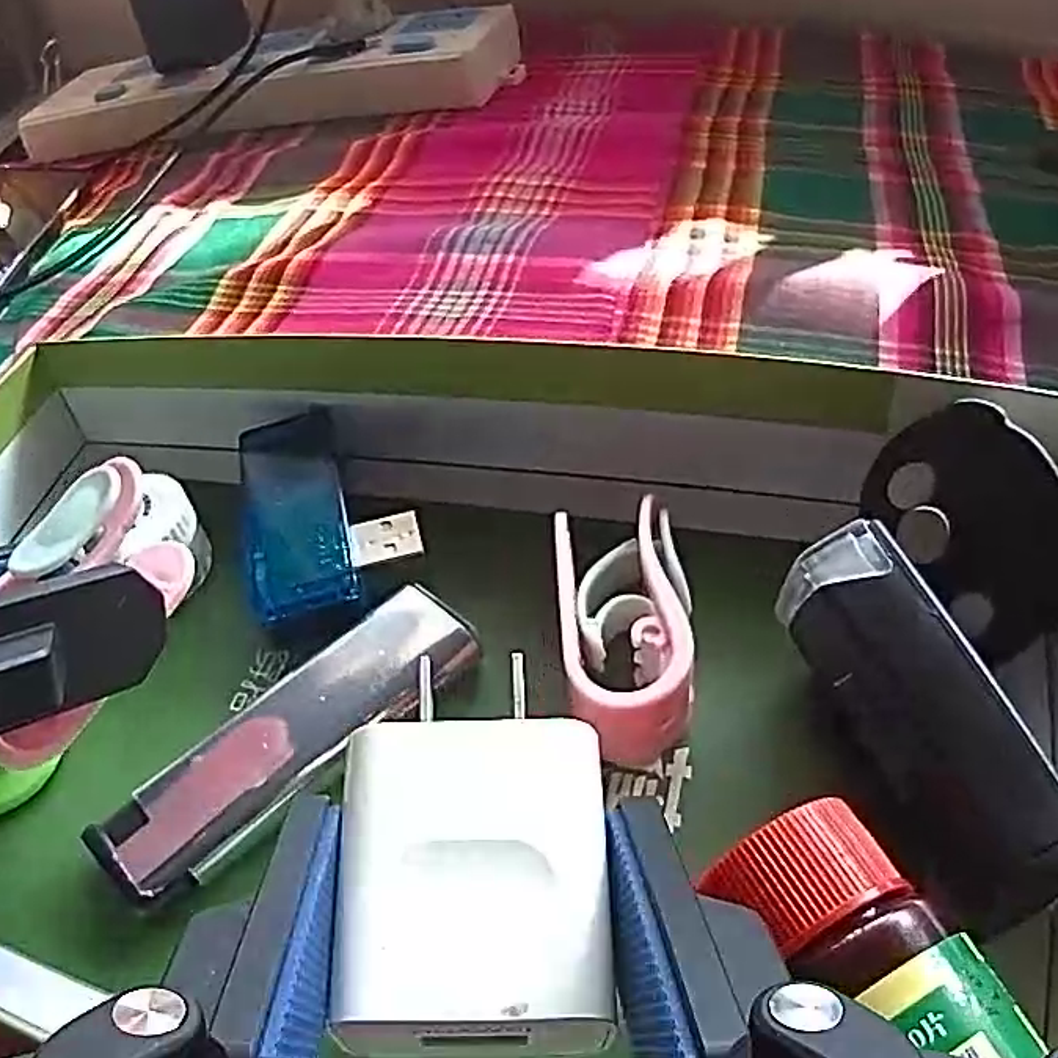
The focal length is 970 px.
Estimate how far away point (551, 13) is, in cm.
43.9
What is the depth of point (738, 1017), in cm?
7.6
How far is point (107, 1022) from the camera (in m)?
0.076
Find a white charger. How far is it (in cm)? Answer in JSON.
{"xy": [474, 882], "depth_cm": 10.8}
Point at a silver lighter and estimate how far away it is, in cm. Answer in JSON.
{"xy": [299, 749], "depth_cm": 16.1}
